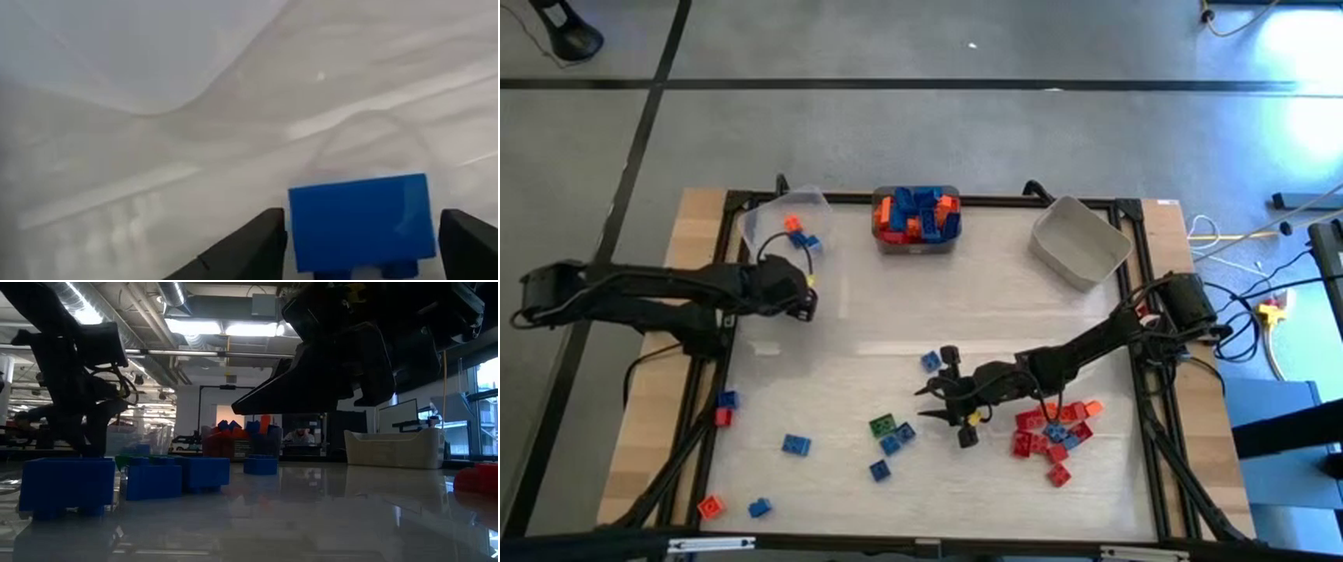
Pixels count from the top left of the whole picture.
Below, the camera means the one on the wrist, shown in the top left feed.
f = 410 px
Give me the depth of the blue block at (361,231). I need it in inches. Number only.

3.8

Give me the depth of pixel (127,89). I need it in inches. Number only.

5.2

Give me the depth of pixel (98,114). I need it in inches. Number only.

5.2

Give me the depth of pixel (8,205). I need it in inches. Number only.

5.2

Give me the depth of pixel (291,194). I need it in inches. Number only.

4.0

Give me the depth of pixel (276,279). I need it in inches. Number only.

3.7

